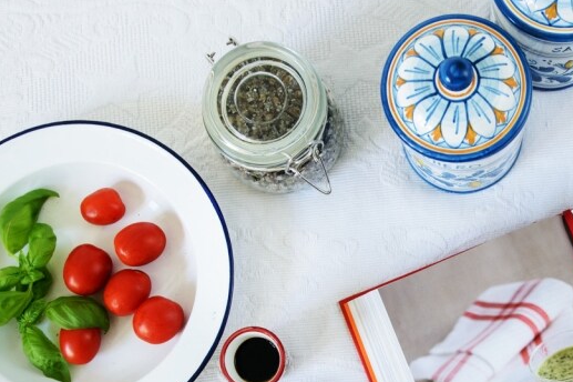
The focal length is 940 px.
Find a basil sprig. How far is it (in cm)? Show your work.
Pixel: (29, 290)
Edges: (12, 201), (44, 374)
Apparent size = sqrt((44 - 12)^2 + (374 - 201)^2) = 176 px
Physical size: about 12.9 cm
Depth = focal length * physical size / apparent size = 940 * 12.9 / 176 = 68.9 cm
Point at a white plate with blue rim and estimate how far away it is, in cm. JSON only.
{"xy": [122, 352], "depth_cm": 71.7}
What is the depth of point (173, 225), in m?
0.717
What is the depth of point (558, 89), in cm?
73.6
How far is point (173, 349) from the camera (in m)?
0.693
